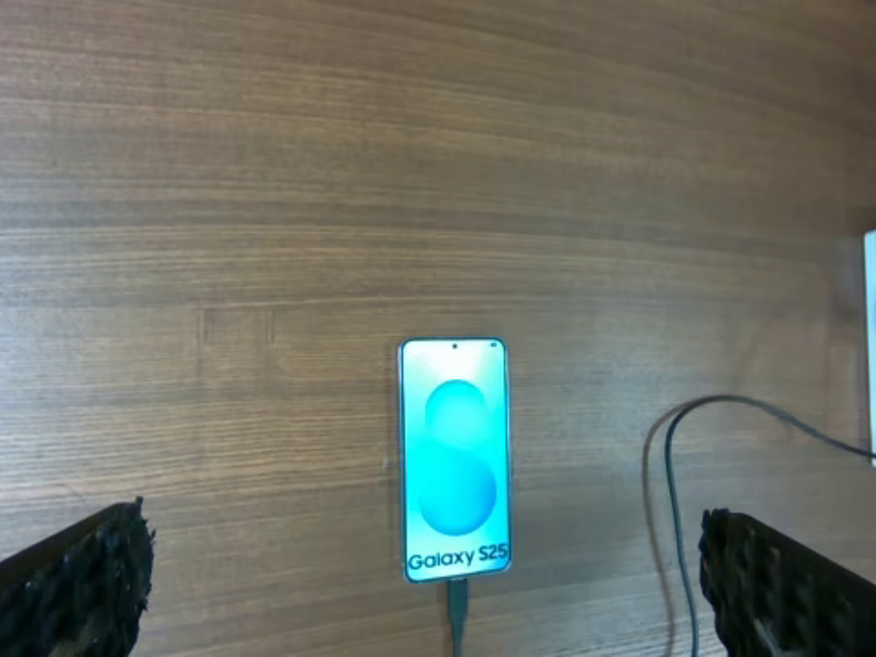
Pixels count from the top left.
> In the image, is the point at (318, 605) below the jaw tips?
yes
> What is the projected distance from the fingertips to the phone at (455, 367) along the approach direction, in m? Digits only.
0.248
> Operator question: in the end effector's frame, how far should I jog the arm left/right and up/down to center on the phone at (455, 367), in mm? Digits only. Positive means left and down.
(-11, 110)
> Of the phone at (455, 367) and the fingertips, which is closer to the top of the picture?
the phone at (455, 367)
